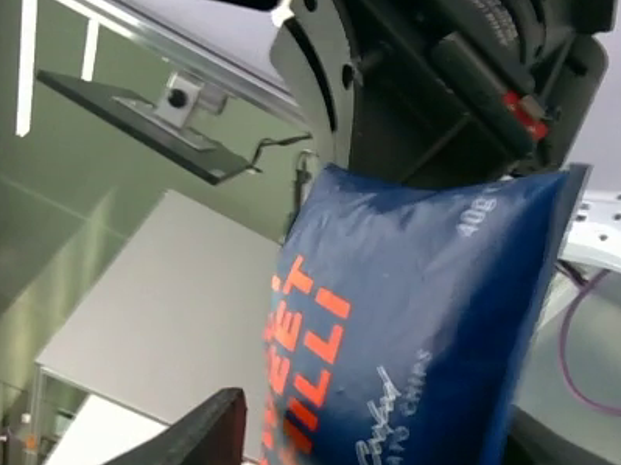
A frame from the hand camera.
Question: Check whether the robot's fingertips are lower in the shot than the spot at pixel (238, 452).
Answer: No.

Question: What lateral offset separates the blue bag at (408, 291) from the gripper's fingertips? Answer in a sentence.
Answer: Relative to the jaws, the side-to-side position of the blue bag at (408, 291) is 0.9 centimeters right.

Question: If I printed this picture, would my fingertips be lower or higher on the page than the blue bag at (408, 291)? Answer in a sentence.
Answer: The fingertips are lower in the picture.

